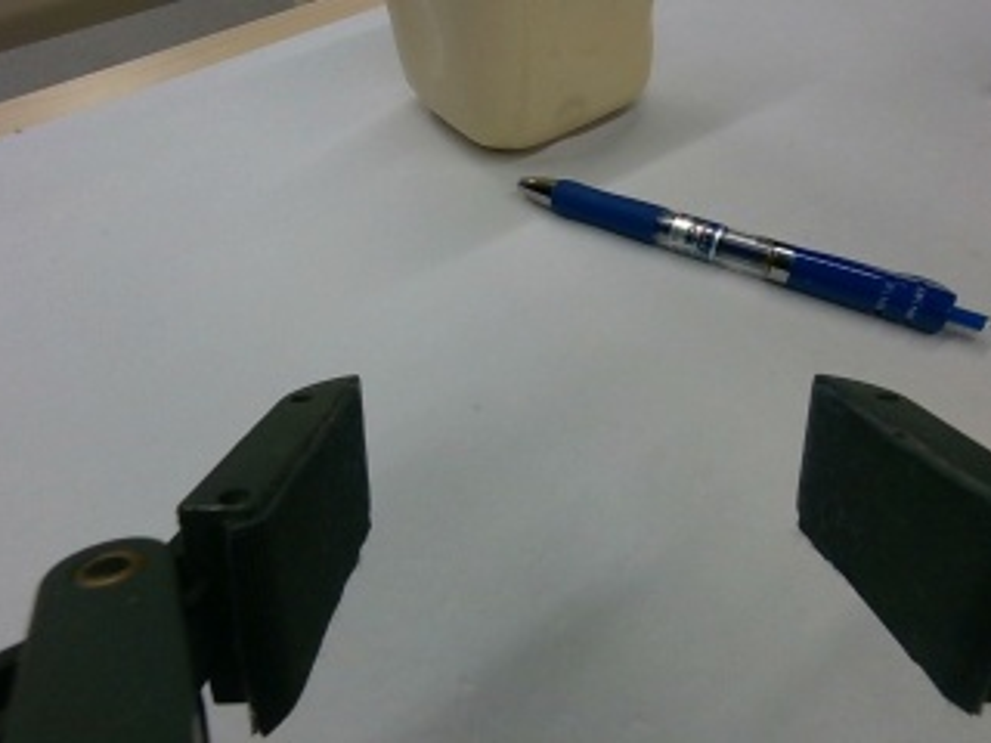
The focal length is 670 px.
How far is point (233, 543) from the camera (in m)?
0.065
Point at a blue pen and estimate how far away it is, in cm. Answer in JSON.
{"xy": [741, 249], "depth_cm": 20.4}
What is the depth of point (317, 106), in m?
0.301
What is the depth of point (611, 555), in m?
0.153
